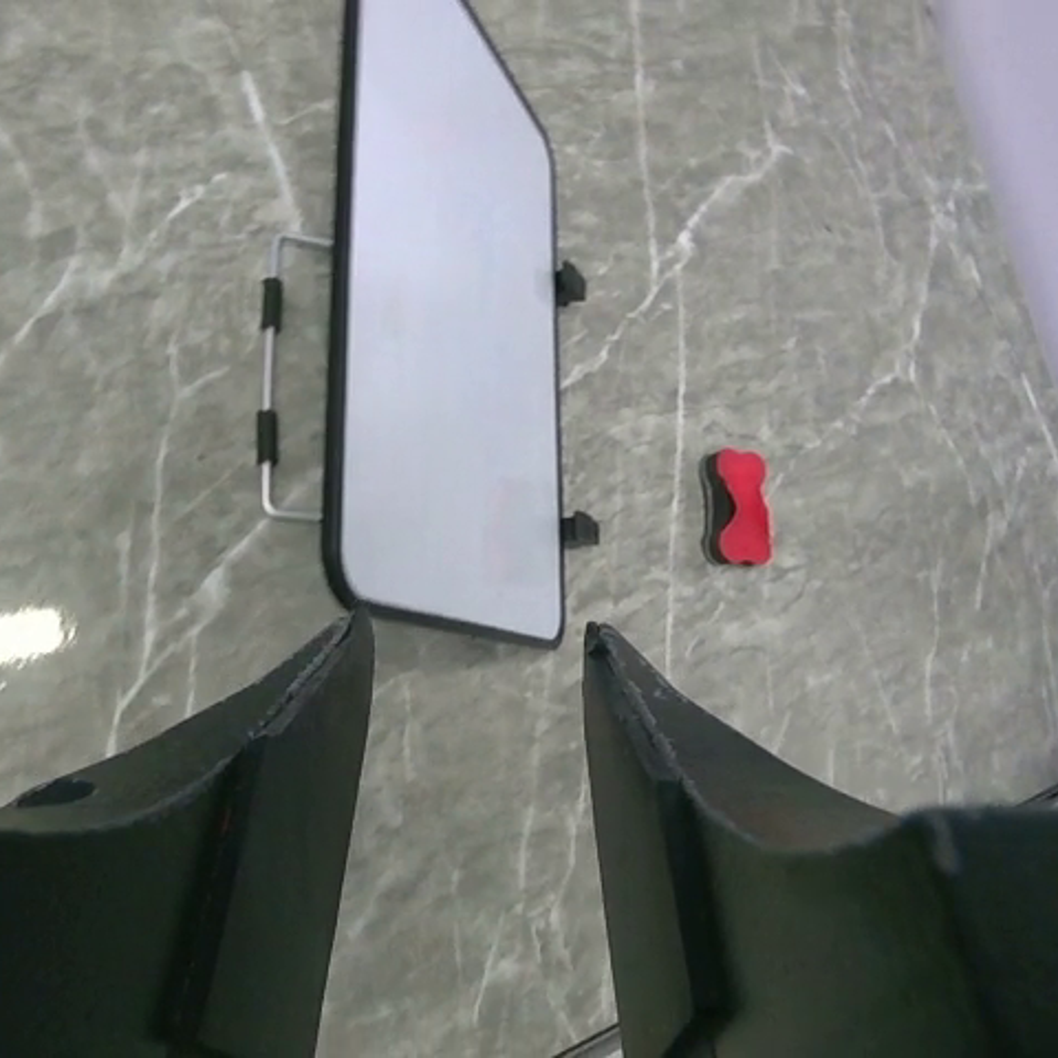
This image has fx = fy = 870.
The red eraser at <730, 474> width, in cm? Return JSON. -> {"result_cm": 3.7}
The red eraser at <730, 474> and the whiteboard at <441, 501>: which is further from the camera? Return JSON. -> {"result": "red eraser"}
